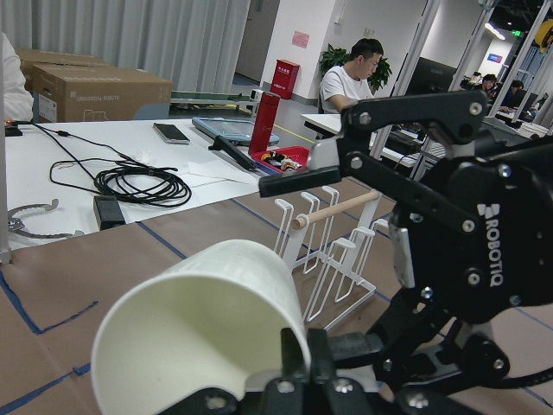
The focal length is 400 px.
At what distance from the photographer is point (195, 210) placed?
2.647 ft

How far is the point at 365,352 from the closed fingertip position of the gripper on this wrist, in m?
0.046

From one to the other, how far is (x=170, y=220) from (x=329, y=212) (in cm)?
34.2

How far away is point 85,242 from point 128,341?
1.706ft

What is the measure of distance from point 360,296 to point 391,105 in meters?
0.573

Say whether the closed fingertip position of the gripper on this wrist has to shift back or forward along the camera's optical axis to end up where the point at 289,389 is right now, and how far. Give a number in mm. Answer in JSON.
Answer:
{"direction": "back", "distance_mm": 48}

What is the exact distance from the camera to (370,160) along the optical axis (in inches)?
6.78

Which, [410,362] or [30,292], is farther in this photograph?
[30,292]

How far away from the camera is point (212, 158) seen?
4.237 feet

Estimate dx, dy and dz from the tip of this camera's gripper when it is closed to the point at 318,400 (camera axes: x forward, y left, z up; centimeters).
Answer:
(-3.8, 0.0, -0.1)

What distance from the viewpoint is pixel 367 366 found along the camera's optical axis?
0.196 meters

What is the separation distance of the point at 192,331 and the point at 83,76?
2912 mm

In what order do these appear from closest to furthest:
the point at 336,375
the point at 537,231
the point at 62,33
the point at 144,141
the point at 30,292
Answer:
the point at 336,375 < the point at 537,231 < the point at 30,292 < the point at 144,141 < the point at 62,33

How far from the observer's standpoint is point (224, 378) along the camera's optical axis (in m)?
0.188

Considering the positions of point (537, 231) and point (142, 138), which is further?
point (142, 138)

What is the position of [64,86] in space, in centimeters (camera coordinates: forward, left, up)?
(247.0, 133.7, 74.5)

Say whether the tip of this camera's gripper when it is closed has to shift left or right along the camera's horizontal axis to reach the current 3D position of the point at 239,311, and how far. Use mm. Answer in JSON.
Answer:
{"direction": "left", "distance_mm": 33}

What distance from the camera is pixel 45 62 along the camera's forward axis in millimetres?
2701

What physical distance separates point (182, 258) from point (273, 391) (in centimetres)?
57.0

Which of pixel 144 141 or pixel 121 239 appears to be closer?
pixel 121 239

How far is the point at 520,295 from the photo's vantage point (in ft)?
0.592

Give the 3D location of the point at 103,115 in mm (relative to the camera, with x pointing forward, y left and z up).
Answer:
(2771, 1227, 636)

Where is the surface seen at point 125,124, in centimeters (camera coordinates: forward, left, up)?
(134.0, 51.8, 27.6)

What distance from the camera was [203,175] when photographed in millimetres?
1154

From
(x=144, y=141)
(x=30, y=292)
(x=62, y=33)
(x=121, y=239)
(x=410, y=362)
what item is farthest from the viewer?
(x=62, y=33)

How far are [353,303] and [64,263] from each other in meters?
0.453

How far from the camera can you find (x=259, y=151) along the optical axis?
4.533 ft
